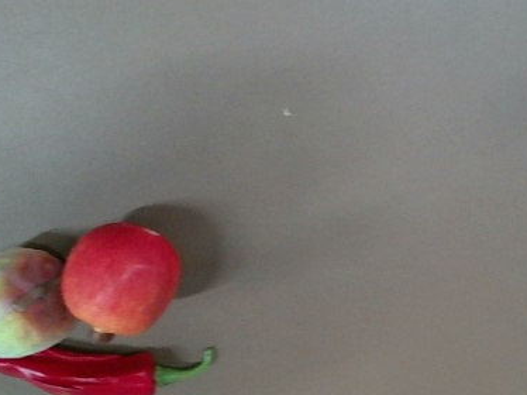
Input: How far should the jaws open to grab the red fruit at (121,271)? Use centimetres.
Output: 7.3 centimetres
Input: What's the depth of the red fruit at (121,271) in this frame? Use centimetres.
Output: 35.8 centimetres
